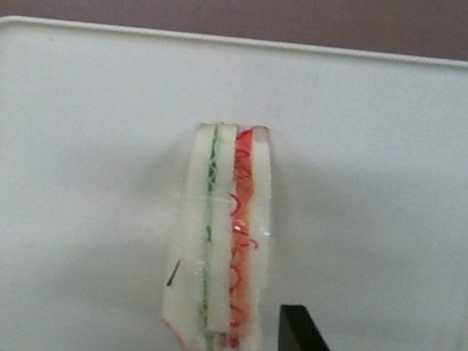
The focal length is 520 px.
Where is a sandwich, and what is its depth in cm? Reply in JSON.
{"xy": [226, 240], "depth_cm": 33.3}
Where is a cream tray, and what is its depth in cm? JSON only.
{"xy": [74, 154], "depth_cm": 35.8}
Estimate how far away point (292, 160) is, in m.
0.352
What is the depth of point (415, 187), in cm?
35.2
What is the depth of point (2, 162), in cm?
36.1
